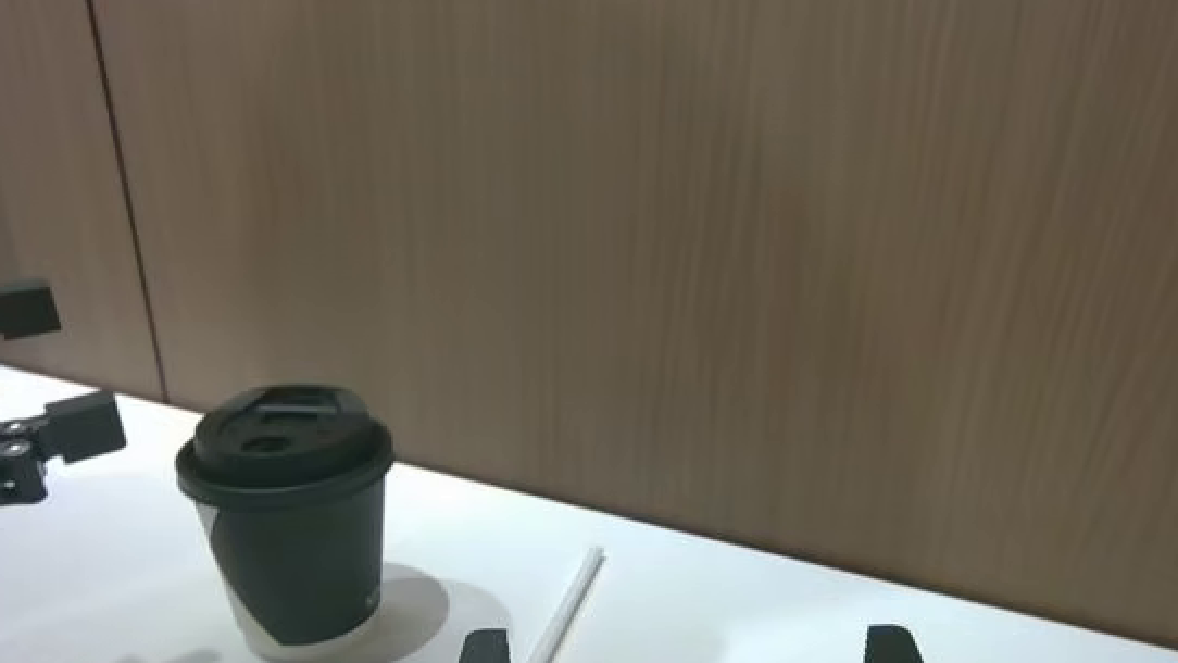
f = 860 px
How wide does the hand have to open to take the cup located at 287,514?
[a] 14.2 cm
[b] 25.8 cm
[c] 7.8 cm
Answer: c
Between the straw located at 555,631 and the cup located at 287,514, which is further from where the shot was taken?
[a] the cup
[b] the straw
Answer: b
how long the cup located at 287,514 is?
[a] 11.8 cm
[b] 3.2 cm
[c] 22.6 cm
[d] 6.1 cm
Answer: a
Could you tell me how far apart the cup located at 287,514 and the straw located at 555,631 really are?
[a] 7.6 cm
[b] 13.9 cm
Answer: b
